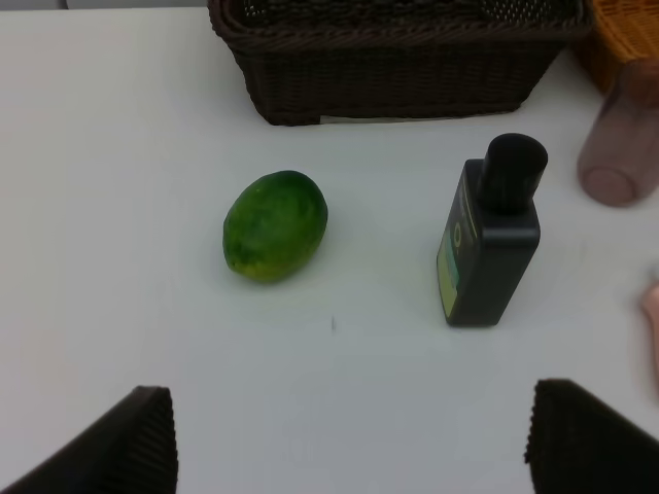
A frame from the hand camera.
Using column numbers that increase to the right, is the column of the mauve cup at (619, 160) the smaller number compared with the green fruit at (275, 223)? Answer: no
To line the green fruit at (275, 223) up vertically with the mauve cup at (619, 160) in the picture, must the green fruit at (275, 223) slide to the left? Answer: no
